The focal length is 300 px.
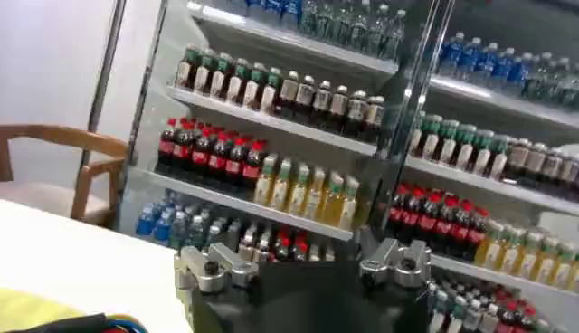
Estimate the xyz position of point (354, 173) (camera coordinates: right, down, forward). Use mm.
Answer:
(316, 5, 1553)

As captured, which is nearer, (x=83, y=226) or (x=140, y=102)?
(x=83, y=226)

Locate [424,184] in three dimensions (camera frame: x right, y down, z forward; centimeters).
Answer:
(65.1, 5.9, 147.5)

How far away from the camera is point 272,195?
123.2cm

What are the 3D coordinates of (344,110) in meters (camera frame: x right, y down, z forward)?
(0.208, -0.249, 1.219)

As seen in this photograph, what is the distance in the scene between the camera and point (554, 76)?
1.204 m

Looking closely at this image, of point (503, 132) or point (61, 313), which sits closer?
point (61, 313)

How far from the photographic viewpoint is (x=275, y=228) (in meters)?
1.404

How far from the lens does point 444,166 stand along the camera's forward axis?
119.6 cm

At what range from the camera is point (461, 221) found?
4.016 feet

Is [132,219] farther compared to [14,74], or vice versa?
[14,74]

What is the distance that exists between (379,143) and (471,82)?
460 millimetres

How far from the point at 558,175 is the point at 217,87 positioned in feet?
4.706

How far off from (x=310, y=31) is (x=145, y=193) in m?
0.983

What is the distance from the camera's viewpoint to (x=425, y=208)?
1.228 metres

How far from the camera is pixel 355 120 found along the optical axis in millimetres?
1224

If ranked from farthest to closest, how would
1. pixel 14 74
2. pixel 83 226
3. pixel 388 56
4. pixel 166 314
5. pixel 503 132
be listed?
pixel 14 74 → pixel 503 132 → pixel 388 56 → pixel 83 226 → pixel 166 314

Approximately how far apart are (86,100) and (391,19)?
1.762 meters

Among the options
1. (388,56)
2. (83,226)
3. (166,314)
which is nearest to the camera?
(166,314)

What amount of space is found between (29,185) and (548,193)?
2.395 m

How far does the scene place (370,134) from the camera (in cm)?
123.2

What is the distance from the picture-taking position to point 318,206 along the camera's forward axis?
1235 mm

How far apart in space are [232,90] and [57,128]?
95.4cm
